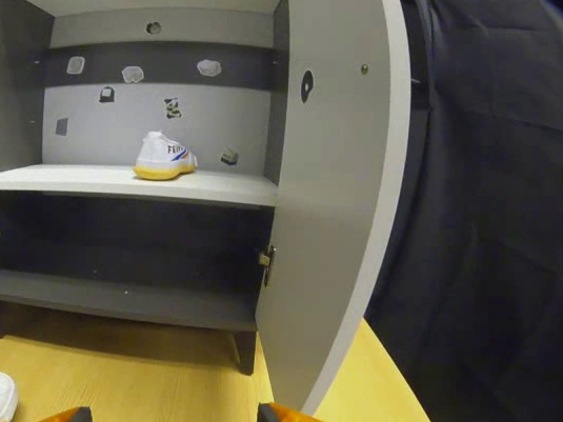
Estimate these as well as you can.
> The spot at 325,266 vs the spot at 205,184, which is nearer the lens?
The spot at 325,266
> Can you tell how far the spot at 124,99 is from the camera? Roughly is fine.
0.62 m
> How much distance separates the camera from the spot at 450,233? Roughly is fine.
0.95 m
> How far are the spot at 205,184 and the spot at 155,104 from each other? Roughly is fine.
0.31 m
